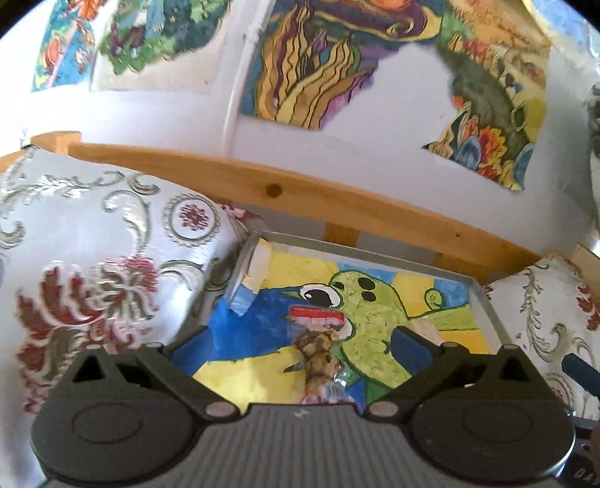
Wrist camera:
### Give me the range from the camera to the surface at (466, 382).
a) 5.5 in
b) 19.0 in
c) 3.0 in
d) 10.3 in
c) 3.0 in

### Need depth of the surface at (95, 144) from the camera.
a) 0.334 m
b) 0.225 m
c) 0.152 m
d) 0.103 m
a) 0.334 m

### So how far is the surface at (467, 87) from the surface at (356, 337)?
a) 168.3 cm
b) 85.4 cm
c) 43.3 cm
c) 43.3 cm

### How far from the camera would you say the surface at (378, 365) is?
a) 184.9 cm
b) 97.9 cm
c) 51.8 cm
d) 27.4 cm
d) 27.4 cm

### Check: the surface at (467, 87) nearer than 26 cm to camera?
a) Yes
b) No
b) No

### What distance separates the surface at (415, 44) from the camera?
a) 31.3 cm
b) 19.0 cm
a) 31.3 cm

